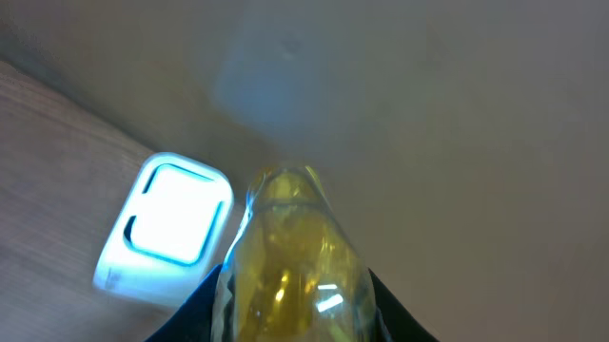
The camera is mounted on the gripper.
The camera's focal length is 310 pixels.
The camera's distance to the surface at (129, 33) comes out to 29.7 centimeters.
The surface at (190, 196) sits deeper in the scene than the surface at (511, 52), by 8.4 centimeters.
The lit scanner @ (167, 233) is at a depth of 28.1 centimeters.
Of the surface at (456, 87) and the surface at (220, 229), the more distant from the viewpoint is the surface at (220, 229).
The camera's distance to the surface at (601, 214) comes out to 27.6 centimeters.
The z-distance from the camera to the surface at (599, 199) is 26.7 centimeters.
